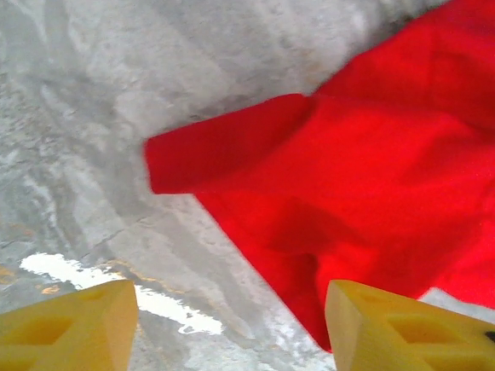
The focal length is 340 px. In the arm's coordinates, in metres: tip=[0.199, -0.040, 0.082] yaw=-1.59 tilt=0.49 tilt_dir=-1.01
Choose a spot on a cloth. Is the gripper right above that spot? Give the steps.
Cloth: pixel (359, 181)
Where the gripper would land: (168, 221)
Gap right in the picture ≈ 0.102 m
Gap up in the picture ≈ 0.013 m
Picture right, in the arm's axes = (cos(yaw), sin(yaw)) = (cos(-1.59), sin(-1.59)) = (-0.019, -1.000)
Picture up, in the arm's axes = (-sin(yaw), cos(yaw)) = (1.000, -0.019)
Move = gap right · picture right + gap up · picture up = 0.102 · (-0.019, -1.000) + 0.013 · (1.000, -0.019) = (0.011, -0.102) m
Target = tip + move = (0.199, -0.040) + (0.011, -0.102) = (0.210, -0.142) m
Distance to move = √(0.011² + (-0.102)²) = 0.103 m
Lined up (within 0.02 m)? 0.103 ≥ 0.02, so no
